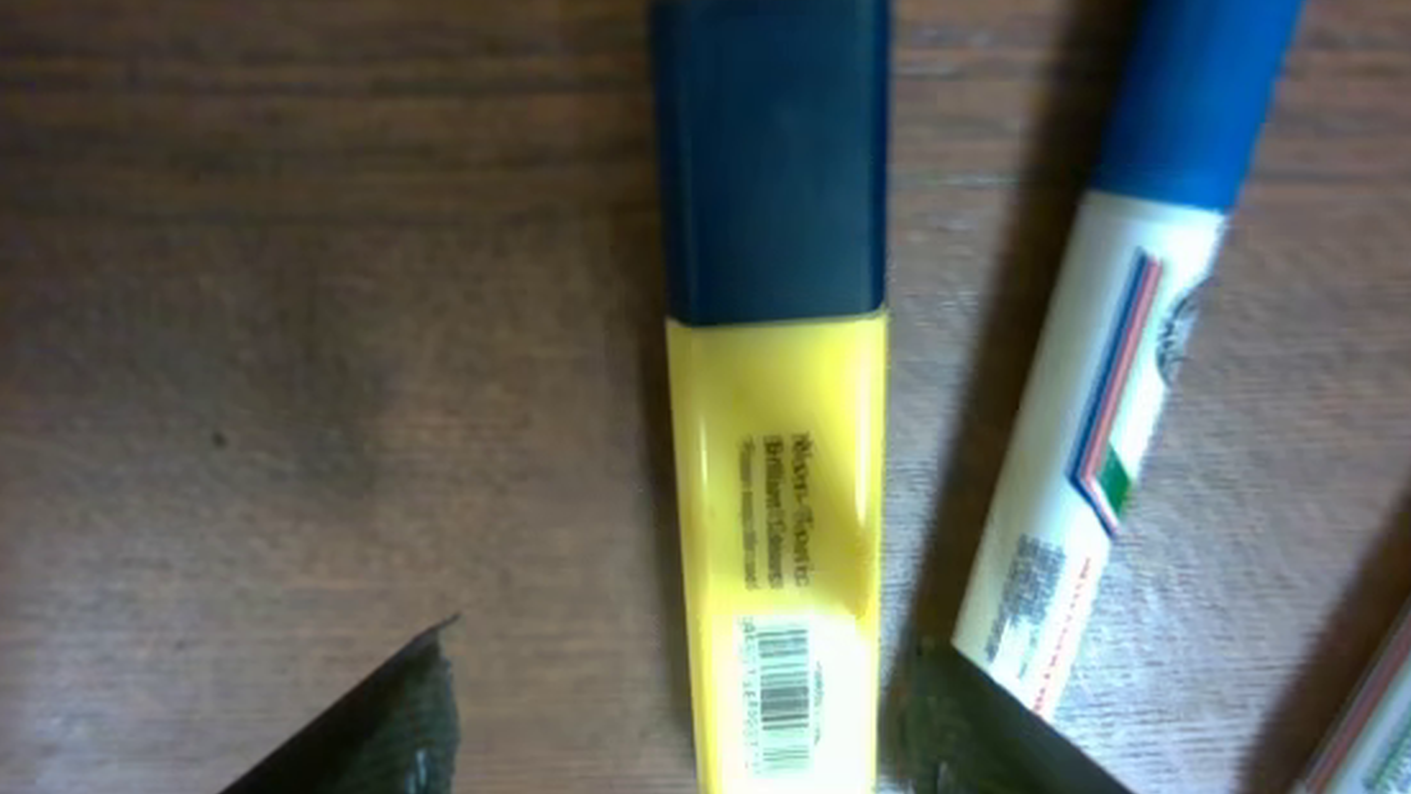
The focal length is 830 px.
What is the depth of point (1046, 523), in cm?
10.3
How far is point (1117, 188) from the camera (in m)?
0.093
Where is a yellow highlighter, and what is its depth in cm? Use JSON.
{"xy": [769, 57], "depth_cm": 8.1}
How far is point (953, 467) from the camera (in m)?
0.116
